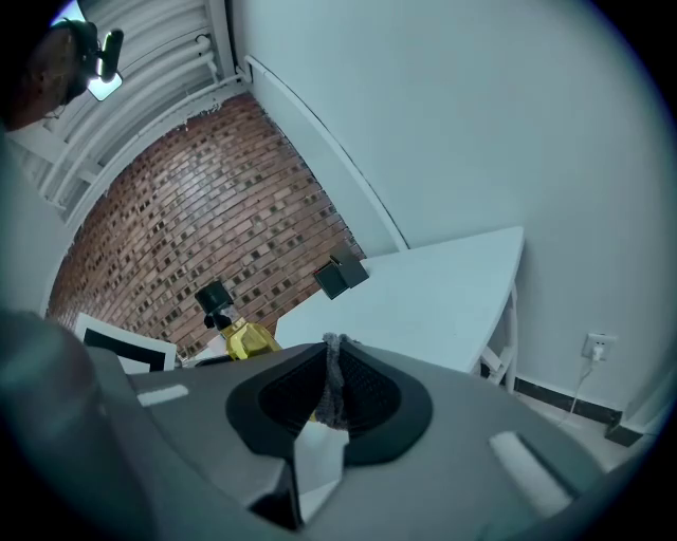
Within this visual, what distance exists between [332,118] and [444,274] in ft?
2.13

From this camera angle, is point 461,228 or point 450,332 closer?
point 450,332

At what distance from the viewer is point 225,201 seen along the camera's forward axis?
0.78 m

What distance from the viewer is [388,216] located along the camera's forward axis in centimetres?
57.2

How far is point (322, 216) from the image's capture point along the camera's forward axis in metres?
0.92

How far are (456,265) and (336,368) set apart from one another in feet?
0.98

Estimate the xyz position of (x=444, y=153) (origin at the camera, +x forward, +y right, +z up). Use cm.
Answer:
(28.0, 24.8, 25.6)

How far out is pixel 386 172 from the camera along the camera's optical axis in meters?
0.46

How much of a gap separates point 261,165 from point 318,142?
415 millimetres

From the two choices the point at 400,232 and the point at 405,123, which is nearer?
the point at 405,123

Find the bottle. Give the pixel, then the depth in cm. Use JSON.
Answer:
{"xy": [240, 330], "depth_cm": 14.9}

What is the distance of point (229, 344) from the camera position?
143 millimetres

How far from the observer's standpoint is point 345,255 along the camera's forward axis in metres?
0.58

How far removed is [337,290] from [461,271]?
1.299ft

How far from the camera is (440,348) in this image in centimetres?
15.1

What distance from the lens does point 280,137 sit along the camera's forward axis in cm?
85.2

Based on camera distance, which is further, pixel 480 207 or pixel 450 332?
pixel 480 207

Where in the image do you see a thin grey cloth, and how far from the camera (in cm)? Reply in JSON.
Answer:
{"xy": [334, 389], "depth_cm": 9.2}

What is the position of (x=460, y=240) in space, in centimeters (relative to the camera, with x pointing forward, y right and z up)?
(34.6, 31.7, 6.4)
